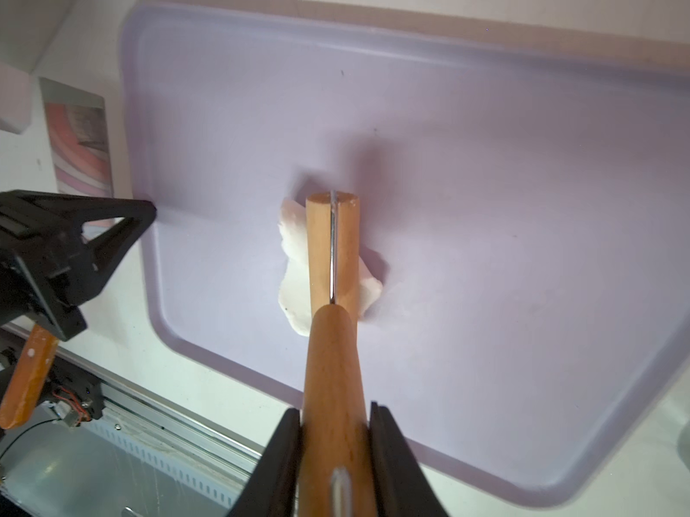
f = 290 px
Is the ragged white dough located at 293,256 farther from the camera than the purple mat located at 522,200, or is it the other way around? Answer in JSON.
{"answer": "ragged white dough"}
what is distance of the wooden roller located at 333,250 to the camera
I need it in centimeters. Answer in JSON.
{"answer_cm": 15.7}
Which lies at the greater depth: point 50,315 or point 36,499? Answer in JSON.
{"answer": "point 36,499"}
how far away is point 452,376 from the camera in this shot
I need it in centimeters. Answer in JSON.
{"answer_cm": 21.6}
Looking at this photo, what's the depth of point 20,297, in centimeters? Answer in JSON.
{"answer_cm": 17.1}
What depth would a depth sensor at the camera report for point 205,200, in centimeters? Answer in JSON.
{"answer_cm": 23.0}
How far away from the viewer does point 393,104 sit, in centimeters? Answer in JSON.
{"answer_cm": 16.9}
